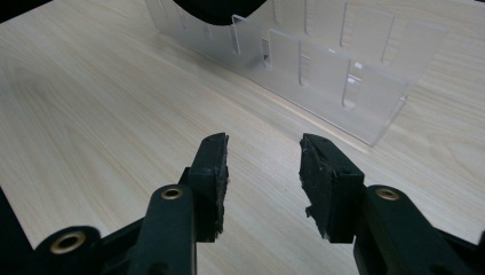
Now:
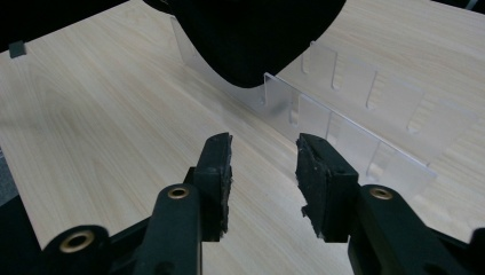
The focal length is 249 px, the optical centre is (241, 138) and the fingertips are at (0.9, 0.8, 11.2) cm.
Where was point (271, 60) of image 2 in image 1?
[242, 3]
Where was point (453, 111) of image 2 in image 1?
[423, 31]
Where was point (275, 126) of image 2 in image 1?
[251, 78]
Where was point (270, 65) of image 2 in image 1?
[238, 9]
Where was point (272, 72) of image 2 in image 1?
[242, 14]
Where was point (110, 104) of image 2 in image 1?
[83, 75]
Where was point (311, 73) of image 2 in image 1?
[284, 21]
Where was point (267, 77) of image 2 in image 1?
[236, 19]
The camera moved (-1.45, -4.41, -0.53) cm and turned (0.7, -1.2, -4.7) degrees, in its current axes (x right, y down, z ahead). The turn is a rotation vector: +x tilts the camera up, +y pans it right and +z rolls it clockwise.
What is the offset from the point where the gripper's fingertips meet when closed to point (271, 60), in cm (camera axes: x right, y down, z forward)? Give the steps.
Match in image 1: (242, 3)
Lens distortion: small
Corrected for the turn = (242, 3) rotated by (-0.7, 1.2, 4.7) degrees = (258, 8)
Parallax in y = 8 - 60 = -52 px
Pixels from centre = 8 - 138 = -130 px
Depth = (focal length · move down - pixels from centre · move ahead) / parallax = (249 · (-4.41) - (-130) · (-0.53)) / (-52) = (-1098.09 - 68.9) / (-52) = -1166.99 / (-52) = 22.4 cm
Right of the camera = (x - centre x) · depth / focal length = (271 - 241) · 22.4 / 249 = 2.7 cm
Down from the camera = (y - centre y) · depth / focal length = (60 - 138) · 22.4 / 249 = -7.0 cm
From the fingertips = (right, down, depth) - fingertips = (2.7, -7.0, 22.4) - (0.9, 0.8, 11.2) = (1.8, -7.8, 11.2) cm
Between the fingers? no
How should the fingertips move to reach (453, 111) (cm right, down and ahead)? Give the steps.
Match in image 1: (423, 31)
Lens distortion: small
Corrected for the turn = (423, 31) rotated by (-0.7, 1.2, 4.7) degrees = (438, 49)
Parallax in y = 49 - 111 = -62 px
Pixels from centre = 49 - 138 = -89 px
Depth = (focal length · move down - pixels from centre · move ahead) / parallax = (249 · (-4.41) - (-89) · (-0.53)) / (-62) = (-1098.09 - 47.17) / (-62) = -1145.26 / (-62) = 18.5 cm
Right of the camera = (x - centre x) · depth / focal length = (453 - 241) · 18.5 / 249 = 15.8 cm
Down from the camera = (y - centre y) · depth / focal length = (111 - 138) · 18.5 / 249 = -2.0 cm
From the fingertips = (right, down, depth) - fingertips = (15.8, -2.0, 18.5) - (0.9, 0.8, 11.2) = (14.9, -2.8, 7.3) cm
Between the fingers? no
